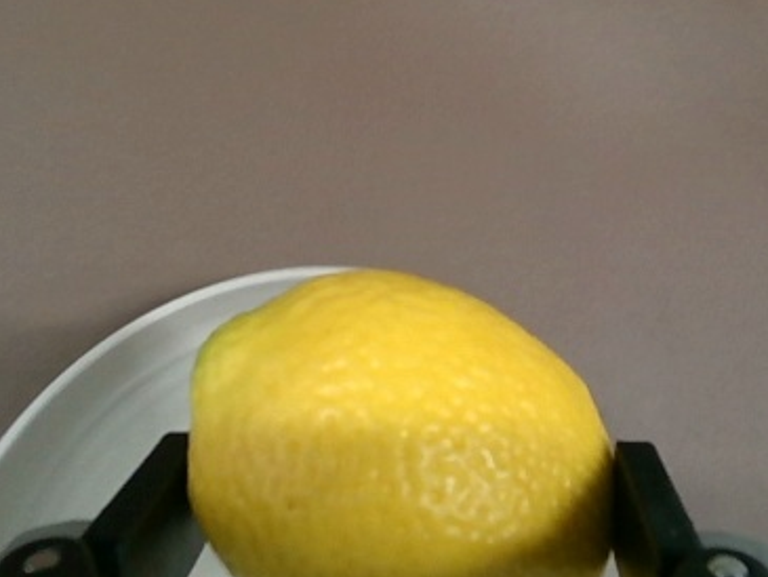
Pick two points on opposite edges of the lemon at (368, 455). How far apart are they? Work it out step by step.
Physical span ≈ 7.0 cm
Opposite edges: (192, 393), (609, 540)
Span in pixels = √((609 - 192)² + (540 - 393)²) = 442 px
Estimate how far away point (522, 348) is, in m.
0.135
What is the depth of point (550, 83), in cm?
31.8
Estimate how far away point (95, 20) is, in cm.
25.6
